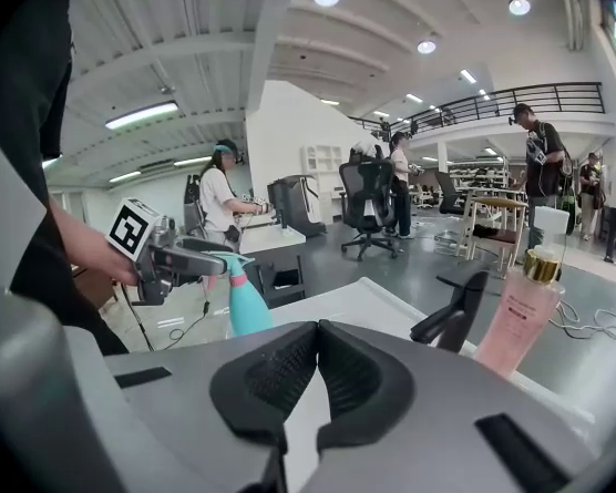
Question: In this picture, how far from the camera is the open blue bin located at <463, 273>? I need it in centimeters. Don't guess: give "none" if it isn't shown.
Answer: none

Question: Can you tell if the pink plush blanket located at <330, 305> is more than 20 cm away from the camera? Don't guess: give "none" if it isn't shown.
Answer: none

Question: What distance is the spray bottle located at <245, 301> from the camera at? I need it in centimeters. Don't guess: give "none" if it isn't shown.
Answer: 30 cm

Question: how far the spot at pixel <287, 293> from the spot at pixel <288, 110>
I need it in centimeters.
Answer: 385 cm

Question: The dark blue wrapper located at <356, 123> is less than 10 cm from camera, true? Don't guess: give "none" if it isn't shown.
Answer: none

